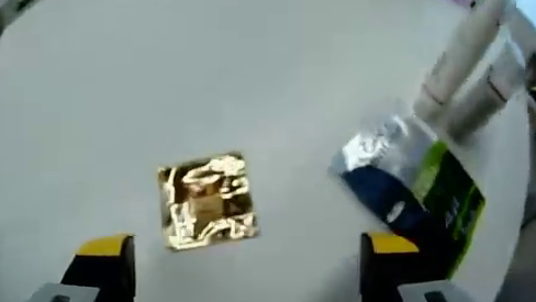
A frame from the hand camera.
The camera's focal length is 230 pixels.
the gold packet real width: 6.5 cm
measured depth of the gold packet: 15.5 cm
